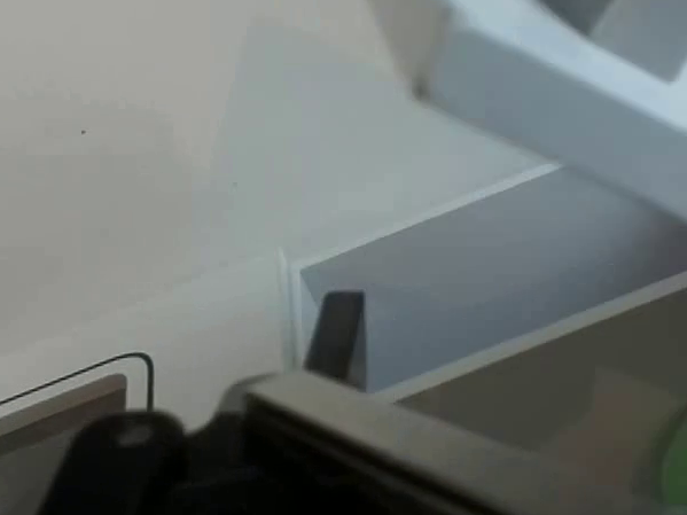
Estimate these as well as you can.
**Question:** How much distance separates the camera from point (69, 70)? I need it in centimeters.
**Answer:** Close to 42.3 centimeters.

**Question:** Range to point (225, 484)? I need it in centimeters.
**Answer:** It's about 10.9 centimeters away.

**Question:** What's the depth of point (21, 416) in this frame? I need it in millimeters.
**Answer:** Its depth is about 386 millimeters.

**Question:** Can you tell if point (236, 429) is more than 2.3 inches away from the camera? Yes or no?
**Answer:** yes

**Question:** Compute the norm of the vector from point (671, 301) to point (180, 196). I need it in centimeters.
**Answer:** I get 27.0 centimeters.

